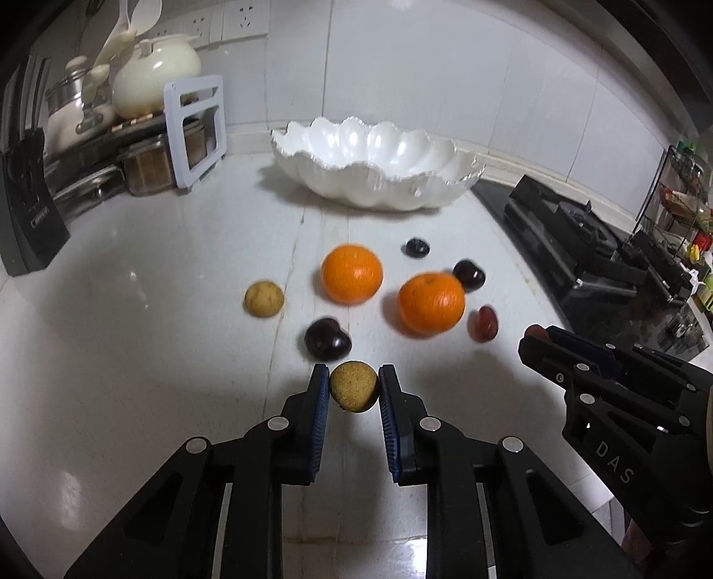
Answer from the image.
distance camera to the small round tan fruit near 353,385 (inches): 4
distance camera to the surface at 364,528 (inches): 4
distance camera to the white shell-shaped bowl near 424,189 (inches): 10
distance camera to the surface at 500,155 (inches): 18
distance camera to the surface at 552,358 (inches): 4
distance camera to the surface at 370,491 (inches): 5
